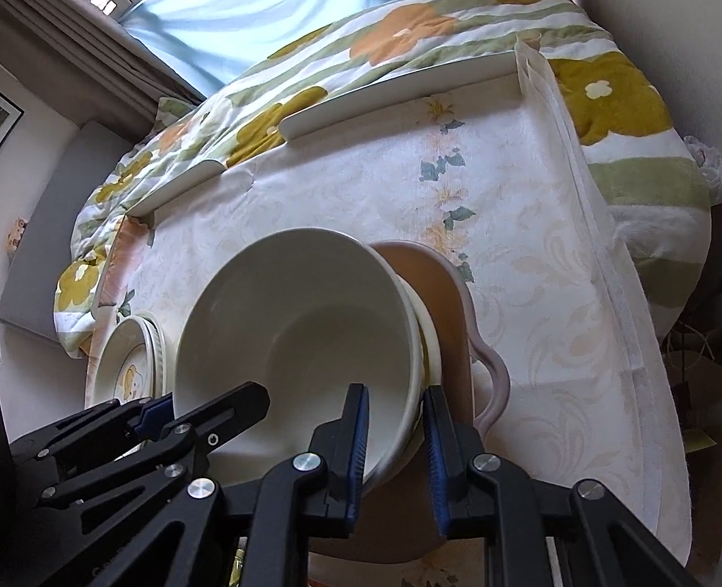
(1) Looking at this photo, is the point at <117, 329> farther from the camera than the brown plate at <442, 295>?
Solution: yes
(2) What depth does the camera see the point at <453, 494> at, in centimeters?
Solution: It's 6.5 centimeters away.
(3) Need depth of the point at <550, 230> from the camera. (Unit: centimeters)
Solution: 18.7 centimeters or so.
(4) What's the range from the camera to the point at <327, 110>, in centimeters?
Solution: It's roughly 30.7 centimeters from the lens.
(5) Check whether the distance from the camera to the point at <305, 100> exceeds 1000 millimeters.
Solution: no
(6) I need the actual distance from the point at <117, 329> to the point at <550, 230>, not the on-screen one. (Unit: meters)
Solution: My estimate is 0.426 meters.
